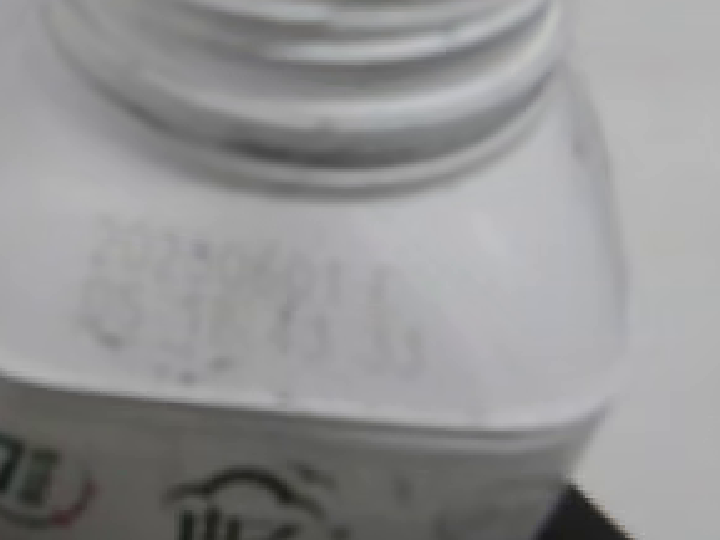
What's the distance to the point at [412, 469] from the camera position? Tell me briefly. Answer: The camera sees the point at [412, 469] at a depth of 8 cm.
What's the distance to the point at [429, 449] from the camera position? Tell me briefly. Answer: The camera sees the point at [429, 449] at a depth of 8 cm.
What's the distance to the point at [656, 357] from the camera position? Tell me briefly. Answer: The camera sees the point at [656, 357] at a depth of 21 cm.
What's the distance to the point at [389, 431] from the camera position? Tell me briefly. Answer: The camera sees the point at [389, 431] at a depth of 8 cm.
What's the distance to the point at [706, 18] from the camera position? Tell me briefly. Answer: The camera sees the point at [706, 18] at a depth of 27 cm.
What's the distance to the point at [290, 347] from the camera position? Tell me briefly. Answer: The camera sees the point at [290, 347] at a depth of 8 cm.
